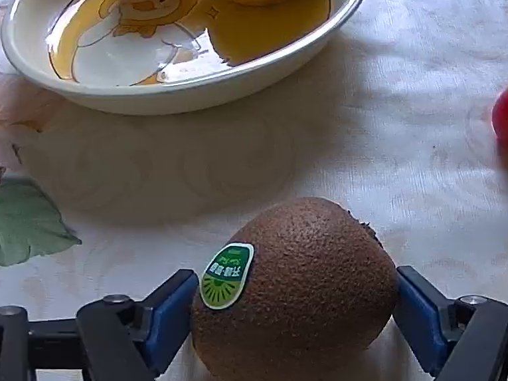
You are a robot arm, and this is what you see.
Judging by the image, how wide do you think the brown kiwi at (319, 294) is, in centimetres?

5.7cm

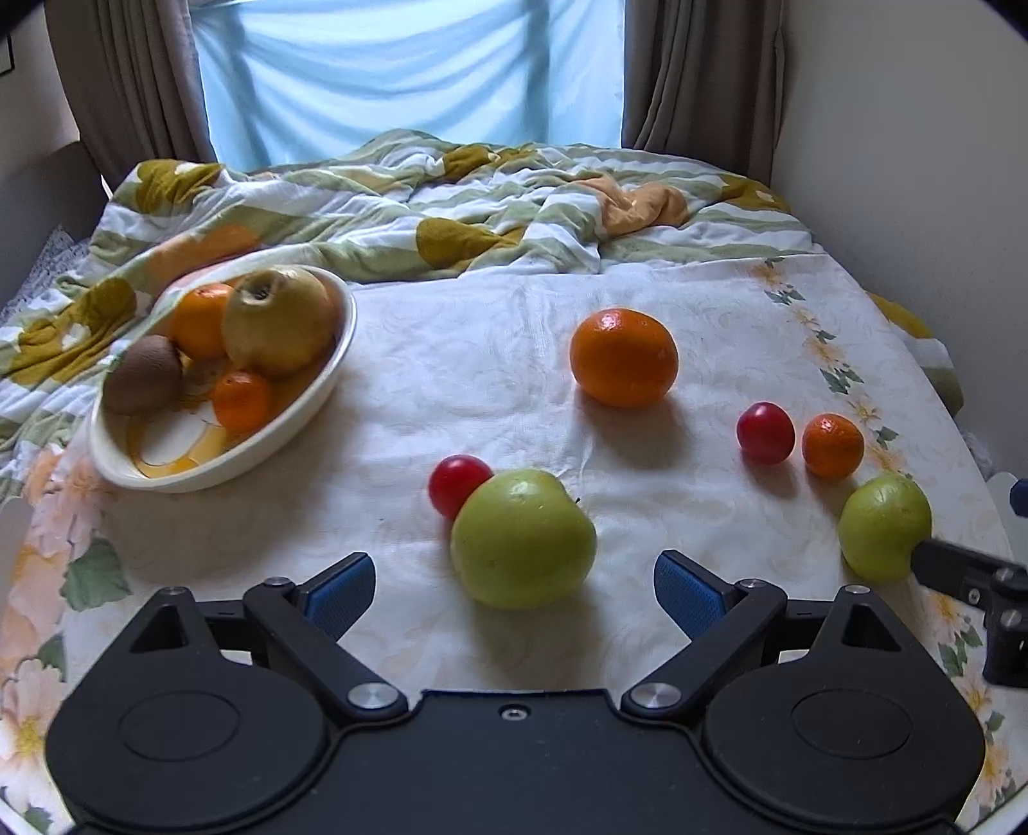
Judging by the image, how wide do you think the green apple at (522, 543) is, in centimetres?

5.1cm

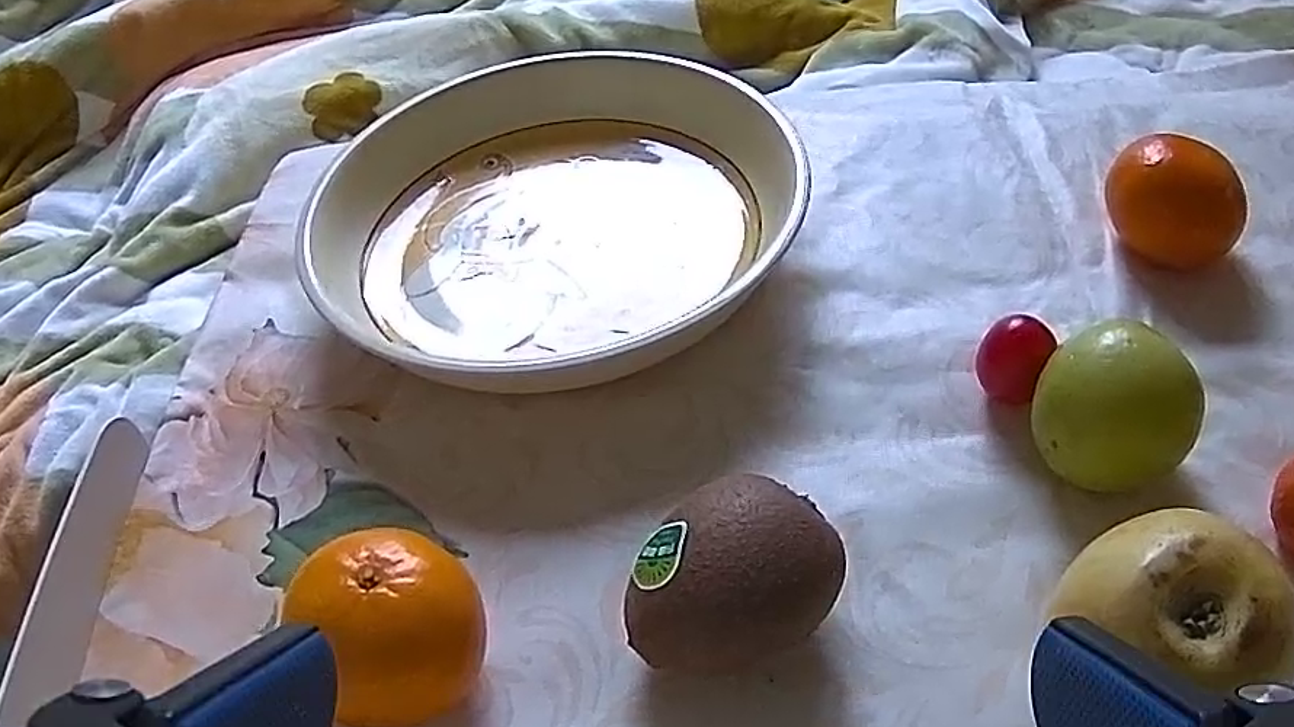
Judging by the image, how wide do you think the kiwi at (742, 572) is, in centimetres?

6.0cm

